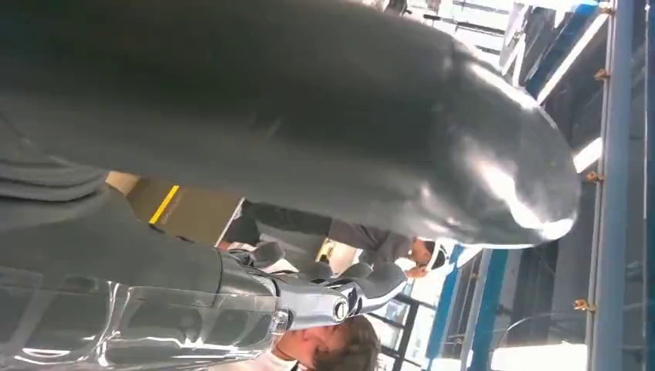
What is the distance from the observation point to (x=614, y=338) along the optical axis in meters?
1.906

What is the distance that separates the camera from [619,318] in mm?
1938

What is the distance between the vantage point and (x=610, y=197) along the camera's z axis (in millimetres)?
2178

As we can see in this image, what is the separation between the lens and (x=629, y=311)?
194.3 cm

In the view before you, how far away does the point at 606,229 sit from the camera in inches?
83.35

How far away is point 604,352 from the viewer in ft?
6.197

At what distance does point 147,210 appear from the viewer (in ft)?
1.765
